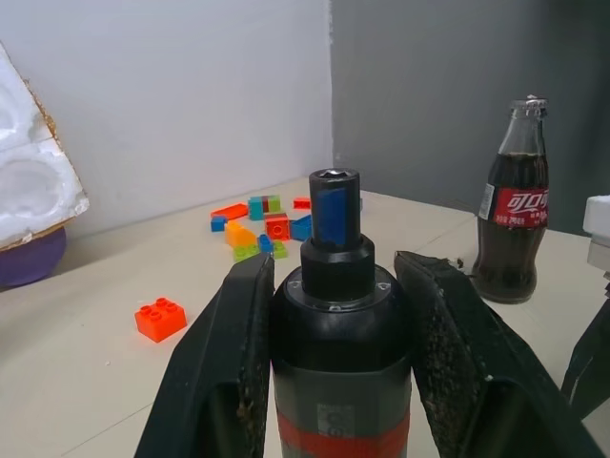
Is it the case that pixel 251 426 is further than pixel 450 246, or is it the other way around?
pixel 450 246

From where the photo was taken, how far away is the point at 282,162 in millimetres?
828

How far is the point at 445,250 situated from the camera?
460 millimetres

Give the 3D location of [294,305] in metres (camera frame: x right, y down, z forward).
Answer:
(-0.002, 0.016, 0.081)

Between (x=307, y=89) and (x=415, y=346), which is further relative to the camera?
(x=307, y=89)

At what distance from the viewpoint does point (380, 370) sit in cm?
7.6

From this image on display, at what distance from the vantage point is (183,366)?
63 mm

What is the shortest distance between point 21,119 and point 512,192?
495 millimetres

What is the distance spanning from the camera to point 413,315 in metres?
0.084

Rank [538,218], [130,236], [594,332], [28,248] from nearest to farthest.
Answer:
[594,332]
[538,218]
[28,248]
[130,236]

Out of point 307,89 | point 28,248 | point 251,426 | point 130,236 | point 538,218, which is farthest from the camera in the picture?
point 307,89

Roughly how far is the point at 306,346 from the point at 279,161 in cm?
76.6

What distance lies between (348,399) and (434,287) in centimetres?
2.9

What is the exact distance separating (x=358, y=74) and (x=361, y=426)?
0.838 m

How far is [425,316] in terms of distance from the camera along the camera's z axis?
7.7cm

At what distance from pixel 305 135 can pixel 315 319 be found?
0.814 metres

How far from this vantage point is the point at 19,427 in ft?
0.798

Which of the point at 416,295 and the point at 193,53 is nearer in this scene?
the point at 416,295

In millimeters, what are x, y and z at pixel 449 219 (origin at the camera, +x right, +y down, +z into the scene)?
(218, -17, 564)

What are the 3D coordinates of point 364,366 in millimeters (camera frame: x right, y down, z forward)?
(12, 27, 75)

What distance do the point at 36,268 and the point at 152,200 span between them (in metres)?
0.236

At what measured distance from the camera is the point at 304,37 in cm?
78.5

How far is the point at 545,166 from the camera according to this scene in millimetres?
310
